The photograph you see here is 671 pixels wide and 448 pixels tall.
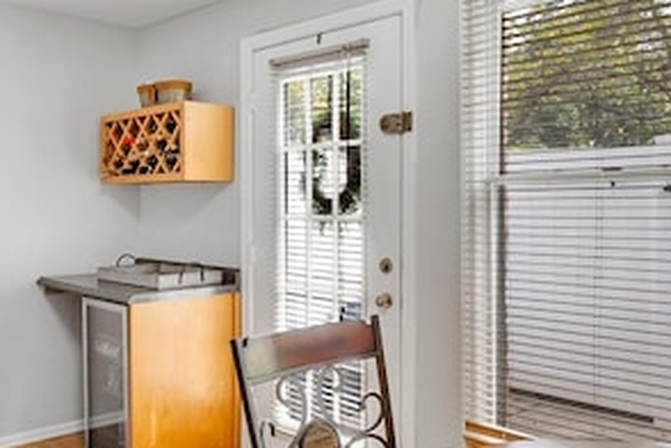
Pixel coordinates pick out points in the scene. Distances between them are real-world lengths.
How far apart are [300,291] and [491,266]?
3.39ft

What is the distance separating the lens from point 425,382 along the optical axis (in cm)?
276

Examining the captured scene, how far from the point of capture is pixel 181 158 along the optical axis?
134 inches

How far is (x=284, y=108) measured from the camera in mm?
3314

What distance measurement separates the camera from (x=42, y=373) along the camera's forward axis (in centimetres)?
378

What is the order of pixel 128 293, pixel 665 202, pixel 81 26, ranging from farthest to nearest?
pixel 81 26
pixel 128 293
pixel 665 202

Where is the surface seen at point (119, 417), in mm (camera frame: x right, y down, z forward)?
(-1039, 922, 3249)

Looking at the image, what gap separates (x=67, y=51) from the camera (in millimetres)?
3848

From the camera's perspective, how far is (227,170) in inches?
140

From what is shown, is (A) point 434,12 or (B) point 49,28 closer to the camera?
(A) point 434,12

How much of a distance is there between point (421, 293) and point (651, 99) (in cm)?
108

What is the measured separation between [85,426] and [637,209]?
2832 mm

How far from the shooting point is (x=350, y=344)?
1.83m

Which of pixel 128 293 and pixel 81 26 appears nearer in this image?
pixel 128 293

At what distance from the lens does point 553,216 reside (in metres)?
2.41

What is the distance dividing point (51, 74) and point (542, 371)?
2995 millimetres

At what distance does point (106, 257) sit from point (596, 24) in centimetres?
299

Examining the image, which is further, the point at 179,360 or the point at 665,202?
the point at 179,360

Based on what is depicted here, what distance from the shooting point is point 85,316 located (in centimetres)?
344

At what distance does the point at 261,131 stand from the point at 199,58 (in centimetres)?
70

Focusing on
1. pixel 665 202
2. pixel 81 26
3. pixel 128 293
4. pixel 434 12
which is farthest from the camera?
pixel 81 26

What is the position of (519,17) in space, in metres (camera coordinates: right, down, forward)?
(0.64, -0.73, 2.48)

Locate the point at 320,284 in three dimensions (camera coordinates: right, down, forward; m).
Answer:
(-0.08, 0.28, 3.18)
